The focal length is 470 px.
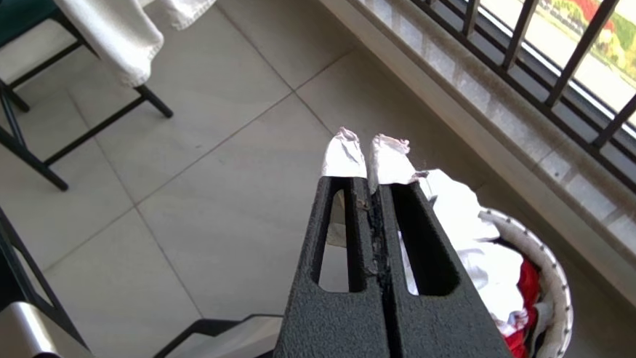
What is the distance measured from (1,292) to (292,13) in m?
1.157

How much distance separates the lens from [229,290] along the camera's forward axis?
1157mm

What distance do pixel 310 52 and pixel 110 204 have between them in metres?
0.694

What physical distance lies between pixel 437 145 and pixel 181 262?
27.98 inches

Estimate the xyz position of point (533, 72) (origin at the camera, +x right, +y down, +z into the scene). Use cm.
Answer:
(40.2, -19.8, 86.7)

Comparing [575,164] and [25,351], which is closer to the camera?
[25,351]

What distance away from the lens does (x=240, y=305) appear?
1145 millimetres

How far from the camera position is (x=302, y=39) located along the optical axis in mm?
1334

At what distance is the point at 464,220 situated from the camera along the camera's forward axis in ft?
2.651

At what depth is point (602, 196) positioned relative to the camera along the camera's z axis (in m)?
0.818

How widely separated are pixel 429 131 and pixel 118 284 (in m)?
0.887

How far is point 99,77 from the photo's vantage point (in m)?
1.398

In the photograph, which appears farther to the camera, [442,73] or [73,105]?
[73,105]

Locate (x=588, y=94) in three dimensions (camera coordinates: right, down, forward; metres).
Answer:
(0.474, -0.147, 0.813)

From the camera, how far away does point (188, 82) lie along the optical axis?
1.373 m

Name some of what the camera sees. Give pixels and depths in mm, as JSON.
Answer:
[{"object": "laundry basket", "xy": [552, 281], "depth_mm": 823}, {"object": "garment", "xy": [468, 230], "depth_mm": 812}, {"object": "floor", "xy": [206, 158], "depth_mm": 1282}]

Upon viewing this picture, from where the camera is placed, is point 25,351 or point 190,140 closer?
point 25,351

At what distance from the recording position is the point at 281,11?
138.1 centimetres
